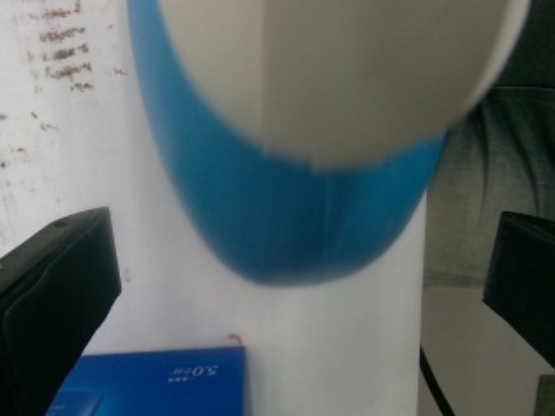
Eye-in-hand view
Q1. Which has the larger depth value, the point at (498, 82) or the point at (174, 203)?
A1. The point at (498, 82) sits farther back.

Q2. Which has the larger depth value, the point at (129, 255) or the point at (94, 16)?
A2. The point at (129, 255) sits farther back.

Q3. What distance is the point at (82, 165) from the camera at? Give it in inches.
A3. That's 9.9 in.

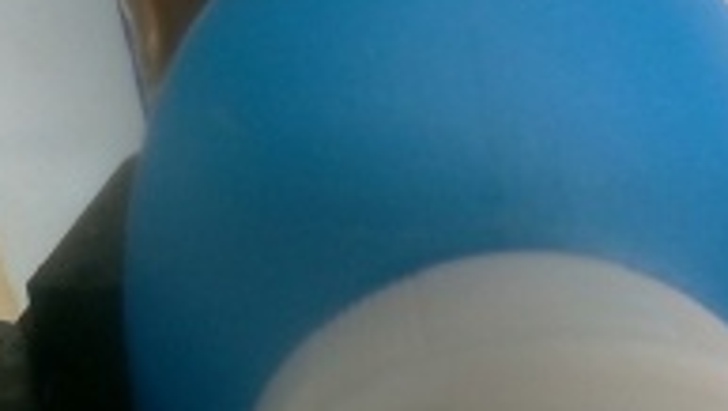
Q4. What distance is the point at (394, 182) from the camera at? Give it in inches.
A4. That's 3.0 in.

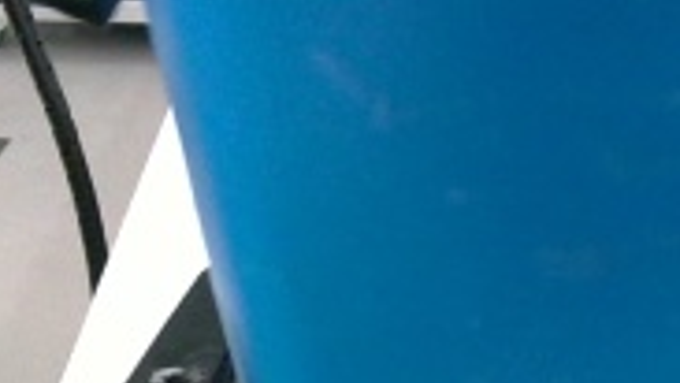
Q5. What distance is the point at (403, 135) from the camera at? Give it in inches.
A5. That's 1.6 in.

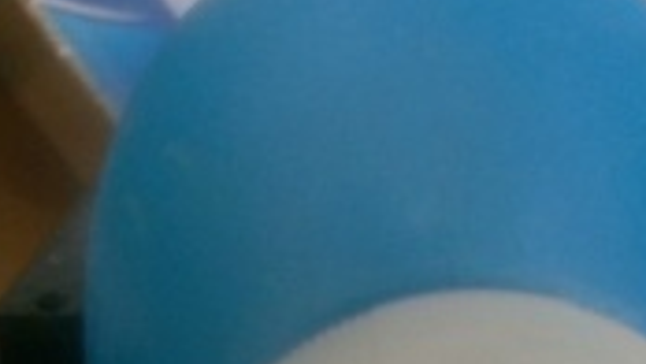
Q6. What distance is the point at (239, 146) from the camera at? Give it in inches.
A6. That's 3.1 in.

